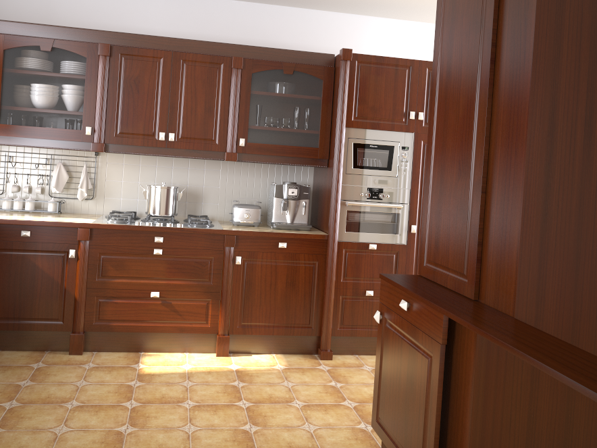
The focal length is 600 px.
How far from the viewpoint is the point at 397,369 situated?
7.93 feet

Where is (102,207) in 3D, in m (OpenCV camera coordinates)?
(-1.40, -0.12, 4.25)

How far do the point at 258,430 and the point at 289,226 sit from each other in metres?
1.52

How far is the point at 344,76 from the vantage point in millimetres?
3835

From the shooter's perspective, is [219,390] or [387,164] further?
[387,164]

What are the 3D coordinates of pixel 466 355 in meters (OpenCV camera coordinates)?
(0.55, 0.43, 2.00)

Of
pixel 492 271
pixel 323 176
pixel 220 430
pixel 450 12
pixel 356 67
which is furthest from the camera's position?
pixel 323 176

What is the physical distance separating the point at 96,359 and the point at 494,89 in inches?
109

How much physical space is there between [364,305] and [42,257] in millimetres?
2089

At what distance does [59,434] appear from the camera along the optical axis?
2.67m

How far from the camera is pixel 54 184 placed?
13.2 feet

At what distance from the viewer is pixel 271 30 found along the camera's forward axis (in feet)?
14.3

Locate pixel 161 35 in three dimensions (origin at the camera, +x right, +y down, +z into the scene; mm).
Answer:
(-990, -1362, 4202)

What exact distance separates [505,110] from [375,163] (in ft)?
6.54

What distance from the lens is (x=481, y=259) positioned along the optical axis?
7.14 ft

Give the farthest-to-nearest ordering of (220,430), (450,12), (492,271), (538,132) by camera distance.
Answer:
(220,430) > (450,12) > (492,271) > (538,132)

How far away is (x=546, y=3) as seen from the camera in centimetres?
188

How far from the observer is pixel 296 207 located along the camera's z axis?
4150 millimetres

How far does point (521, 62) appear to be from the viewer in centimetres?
195

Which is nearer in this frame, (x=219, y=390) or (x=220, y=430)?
(x=220, y=430)

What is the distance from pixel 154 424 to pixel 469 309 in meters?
1.62

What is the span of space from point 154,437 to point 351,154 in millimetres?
2136

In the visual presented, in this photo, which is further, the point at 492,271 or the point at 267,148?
the point at 267,148
